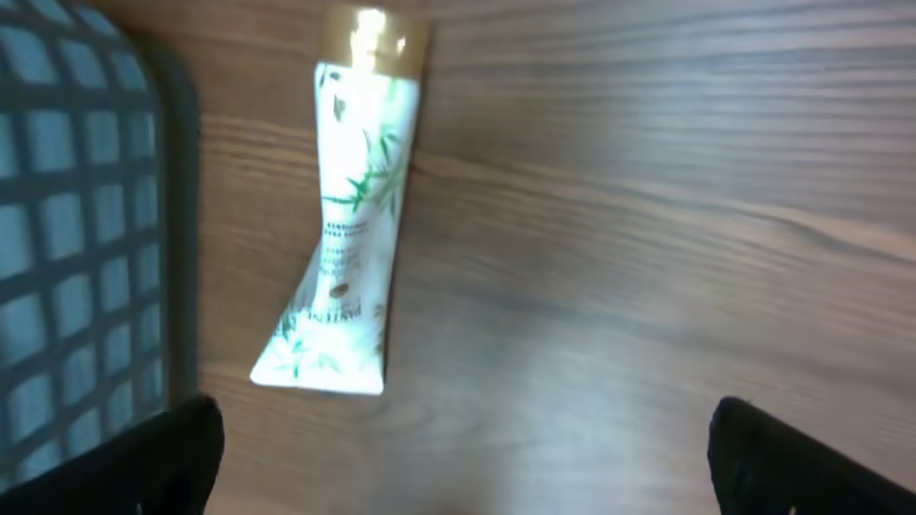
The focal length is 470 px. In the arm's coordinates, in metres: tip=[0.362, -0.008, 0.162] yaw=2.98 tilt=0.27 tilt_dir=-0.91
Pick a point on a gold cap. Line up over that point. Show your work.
Gold cap: at (374, 42)
Where the gripper would land: (520, 241)
Gap right in the picture ≈ -0.061 m
Gap up in the picture ≈ 0.093 m
Picture right, in the arm's axes = (cos(yaw), sin(yaw)) = (cos(2.98), sin(2.98)) = (-0.987, 0.161)
Picture up, in the arm's axes = (-sin(yaw), cos(yaw)) = (-0.161, -0.987)
Move = gap right * picture right + gap up * picture up = -0.061 * (-0.987, 0.161) + 0.093 * (-0.161, -0.987) = (0.045, -0.102) m
New position = tip + move = (0.362, -0.008) + (0.045, -0.102) = (0.407, -0.110) m
Length of the move = sqrt(0.045^2 + (-0.102)^2) = 0.111 m
Lined up to begin with (within 0.02 m)? 0.111 >= 0.02, so no
